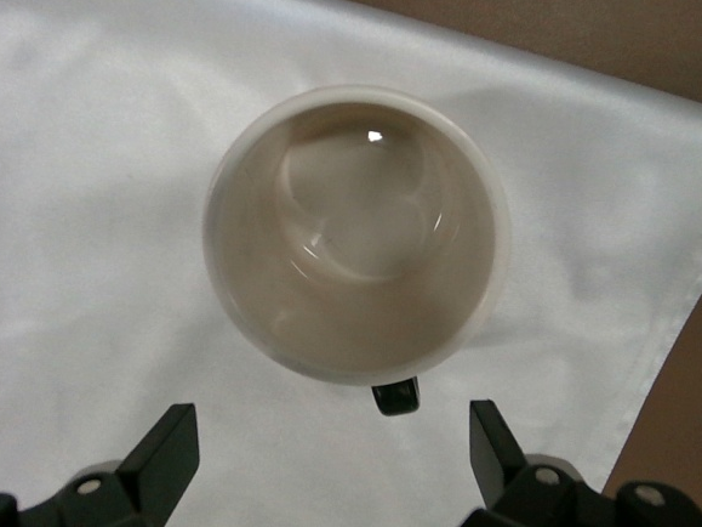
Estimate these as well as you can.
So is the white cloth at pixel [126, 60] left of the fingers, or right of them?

I'd say left.

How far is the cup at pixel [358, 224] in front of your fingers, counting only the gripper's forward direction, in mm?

I'd say 74 millimeters.

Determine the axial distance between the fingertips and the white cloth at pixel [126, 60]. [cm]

7.0 centimeters from the fingertips.

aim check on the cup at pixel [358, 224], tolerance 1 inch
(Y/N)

N

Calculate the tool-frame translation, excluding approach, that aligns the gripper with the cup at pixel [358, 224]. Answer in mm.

The alignment correction needed for the cup at pixel [358, 224] in the tool frame is 8 millimeters to the right and 58 millimeters up.

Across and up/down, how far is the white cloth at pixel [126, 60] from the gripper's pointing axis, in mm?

Move 100 millimeters to the left and 135 millimeters up.

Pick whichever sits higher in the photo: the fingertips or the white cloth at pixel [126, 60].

The white cloth at pixel [126, 60] is higher in the photo.

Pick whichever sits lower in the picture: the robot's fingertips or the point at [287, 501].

The point at [287, 501] is lower in the picture.

